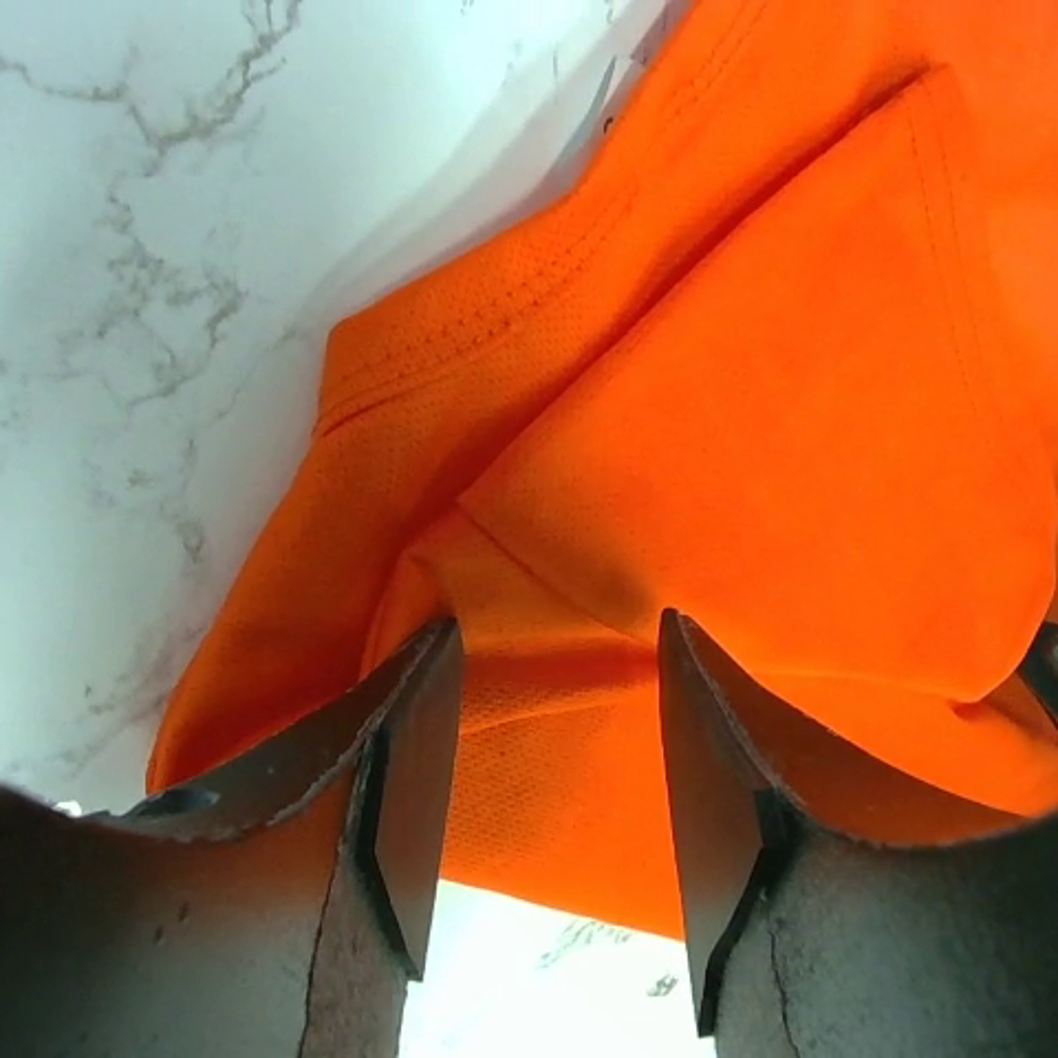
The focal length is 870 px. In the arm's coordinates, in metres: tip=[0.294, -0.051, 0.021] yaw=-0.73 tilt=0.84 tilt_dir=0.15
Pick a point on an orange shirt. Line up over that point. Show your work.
Orange shirt: at (816, 397)
Going straight down, the gripper lands at: (530, 627)
Gap right in the image ≈ 0.073 m
Gap up in the image ≈ 0.036 m
Image right, in the arm's axes = (cos(yaw), sin(yaw)) = (cos(-0.73), sin(-0.73)) = (0.745, -0.667)
Image up, in the arm's axes = (-sin(yaw), cos(yaw)) = (0.667, 0.745)
Move = gap right × image right + gap up × image up = 0.073 × (0.745, -0.667) + 0.036 × (0.667, 0.745) = (0.078, -0.022) m
Goal = tip + move = (0.294, -0.051) + (0.078, -0.022) = (0.372, -0.073) m
Length of the move = √(0.078² + (-0.022)²) = 0.081 m
Lined up to begin with (within 0.02 m)? 0.081 ≥ 0.02, so no
